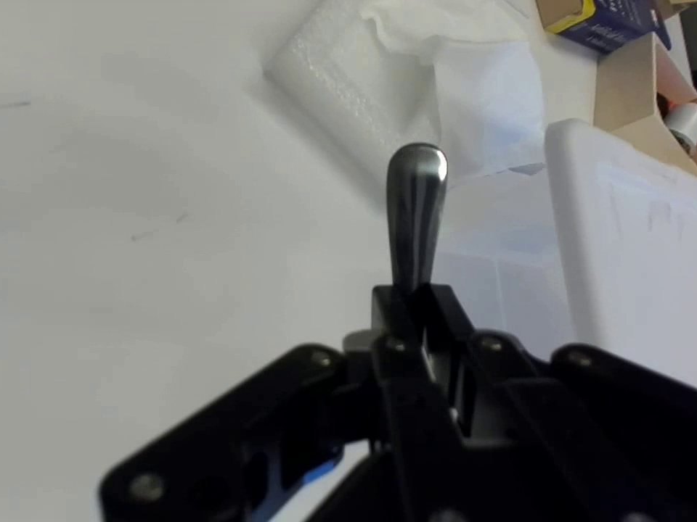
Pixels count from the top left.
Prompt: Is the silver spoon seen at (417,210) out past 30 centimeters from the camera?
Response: no

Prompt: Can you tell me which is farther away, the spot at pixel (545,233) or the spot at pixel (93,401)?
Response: the spot at pixel (545,233)

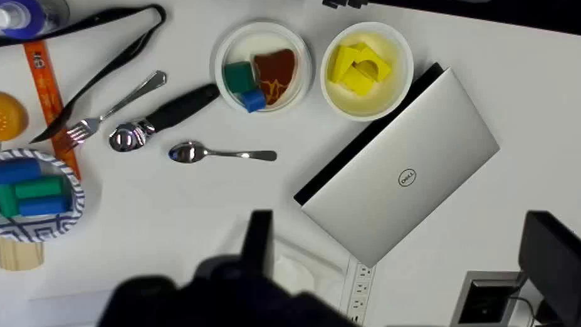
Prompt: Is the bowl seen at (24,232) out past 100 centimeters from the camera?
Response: no

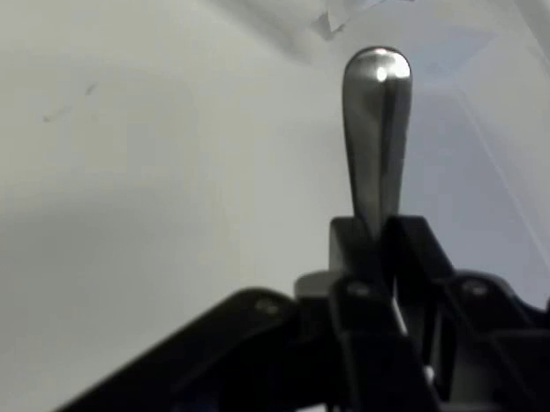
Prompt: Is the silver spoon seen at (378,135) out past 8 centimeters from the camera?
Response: yes

